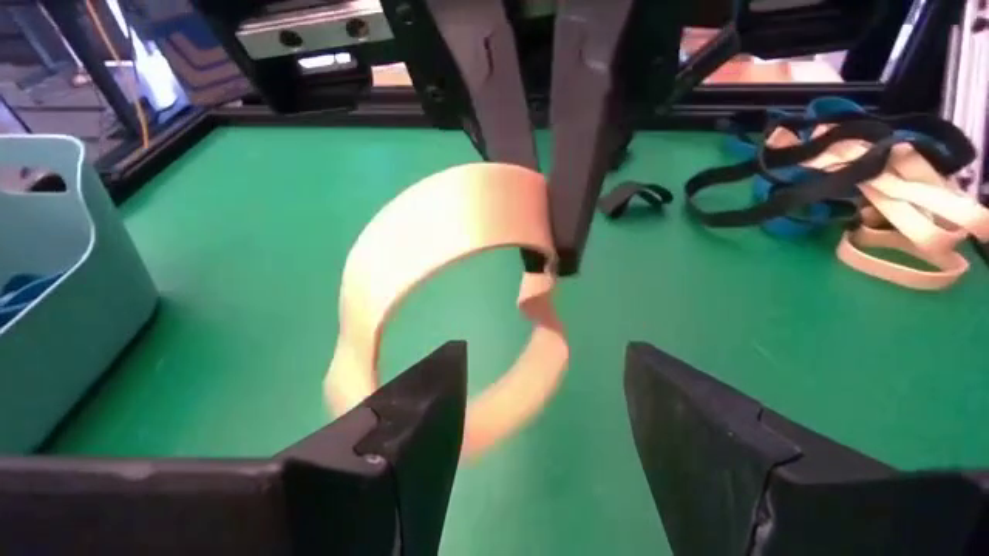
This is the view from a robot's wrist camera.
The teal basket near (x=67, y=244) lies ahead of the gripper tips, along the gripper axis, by 0.255 metres.
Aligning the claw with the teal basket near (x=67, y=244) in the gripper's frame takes 0.329 metres left and 0.043 metres down.
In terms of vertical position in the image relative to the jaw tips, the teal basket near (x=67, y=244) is further up.
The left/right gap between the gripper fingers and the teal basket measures 0.329 metres left.
